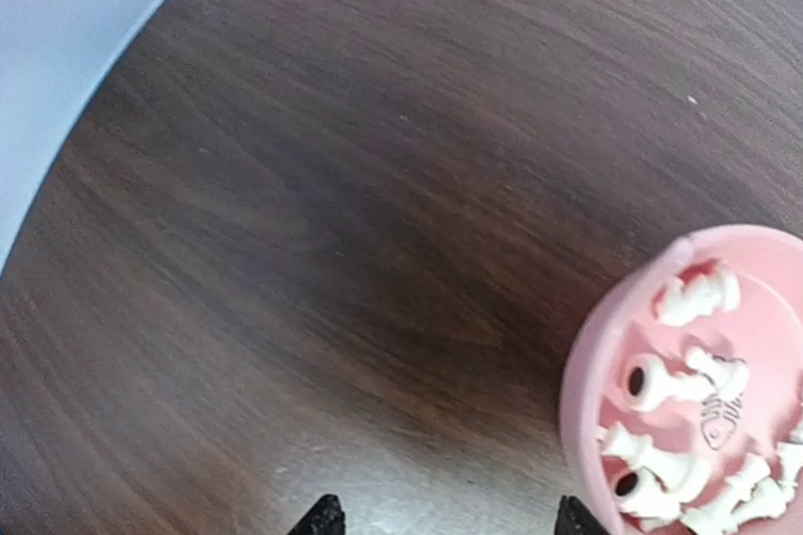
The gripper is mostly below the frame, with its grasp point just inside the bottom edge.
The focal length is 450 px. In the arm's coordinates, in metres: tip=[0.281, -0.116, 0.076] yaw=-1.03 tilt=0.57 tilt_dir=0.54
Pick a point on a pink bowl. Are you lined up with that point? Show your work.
Pink bowl: at (799, 325)
Spot straight below the gripper: (449, 454)
Error right in the image ≈ 0.143 m
Error up in the image ≈ 0.044 m
Image right, in the arm's axes = (cos(yaw), sin(yaw)) = (cos(-1.03), sin(-1.03)) = (0.515, -0.857)
Image up, in the arm's axes = (-sin(yaw), cos(yaw)) = (0.857, 0.515)
Move = error right * image right + error up * image up = 0.143 * (0.515, -0.857) + 0.044 * (0.857, 0.515) = (0.111, -0.100) m
Goal = tip + move = (0.281, -0.116) + (0.111, -0.100) = (0.392, -0.216) m
Length of the move = sqrt(0.111^2 + (-0.100)^2) = 0.149 m
Lined up (within 0.02 m)? 0.149 >= 0.02, so no
